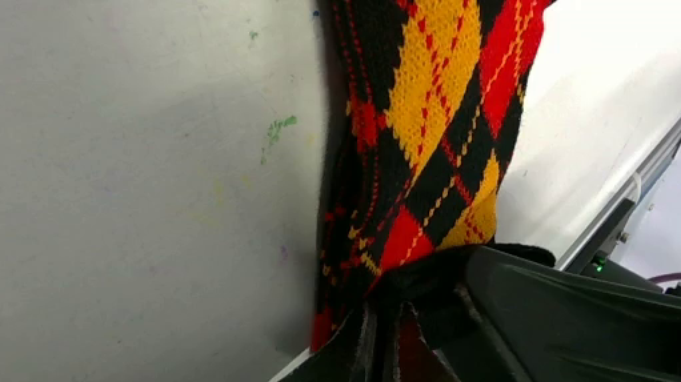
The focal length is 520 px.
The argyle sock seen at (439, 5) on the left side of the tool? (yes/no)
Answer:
no
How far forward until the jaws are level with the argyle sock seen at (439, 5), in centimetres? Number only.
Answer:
1.6
